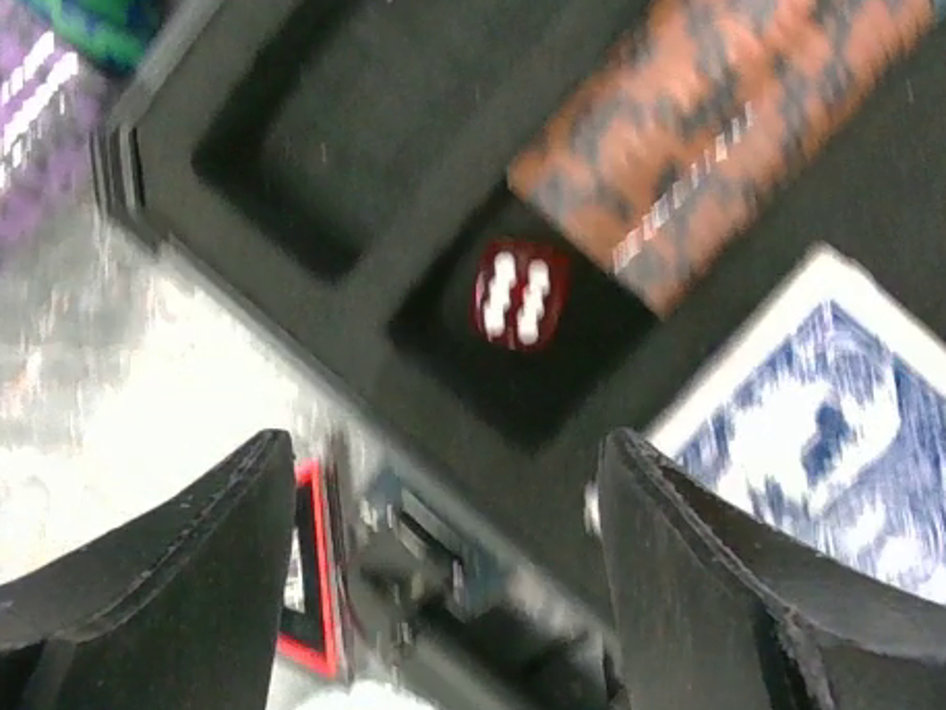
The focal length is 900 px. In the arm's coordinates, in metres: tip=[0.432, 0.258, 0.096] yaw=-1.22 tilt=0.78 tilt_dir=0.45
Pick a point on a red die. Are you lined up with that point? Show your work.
Red die: at (518, 292)
Where the gripper would land if it went straight down: (460, 413)
Gap right in the image ≈ 0.012 m
Gap up in the image ≈ 0.023 m
Image right, in the arm's axes = (cos(yaw), sin(yaw)) = (cos(-1.22), sin(-1.22)) = (0.344, -0.939)
Image up, in the arm's axes = (-sin(yaw), cos(yaw)) = (0.939, 0.344)
Move = gap right · image right + gap up · image up = 0.012 · (0.344, -0.939) + 0.023 · (0.939, 0.344) = (0.026, -0.003) m
Target = tip + move = (0.432, 0.258) + (0.026, -0.003) = (0.458, 0.255) m
Length of the move = √(0.026² + (-0.003)²) = 0.026 m
Lined up (within 0.02 m)? 0.026 ≥ 0.02, so no
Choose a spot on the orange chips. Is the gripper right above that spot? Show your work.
Orange chips: at (723, 75)
Where the gripper would land if it went straight down: (460, 413)
Gap right in the image ≈ 0.045 m
Gap up in the image ≈ 0.060 m
Image right, in the arm's axes = (cos(yaw), sin(yaw)) = (cos(-1.22), sin(-1.22)) = (0.344, -0.939)
Image up, in the arm's axes = (-sin(yaw), cos(yaw)) = (0.939, 0.344)
Move = gap right · image right + gap up · image up = 0.045 · (0.344, -0.939) + 0.060 · (0.939, 0.344) = (0.072, -0.022) m
Target = tip + move = (0.432, 0.258) + (0.072, -0.022) = (0.504, 0.236) m
Length of the move = √(0.072² + (-0.022)²) = 0.075 m
Lined up (within 0.02 m)? 0.075 ≥ 0.02, so no
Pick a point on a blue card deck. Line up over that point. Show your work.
Blue card deck: at (907, 468)
Where the gripper would land if it went straight down: (460, 413)
Gap right in the image ≈ 0.083 m
Gap up in the image ≈ -0.007 m
Image right, in the arm's axes = (cos(yaw), sin(yaw)) = (cos(-1.22), sin(-1.22)) = (0.344, -0.939)
Image up, in the arm's axes = (-sin(yaw), cos(yaw)) = (0.939, 0.344)
Move = gap right · image right + gap up · image up = 0.083 · (0.344, -0.939) + (-0.007) · (0.939, 0.344) = (0.022, -0.080) m
Target = tip + move = (0.432, 0.258) + (0.022, -0.080) = (0.454, 0.178) m
Length of the move = √(0.022² + (-0.080)²) = 0.083 m
Already lined up (within 0.02 m)? 0.083 ≥ 0.02, so no
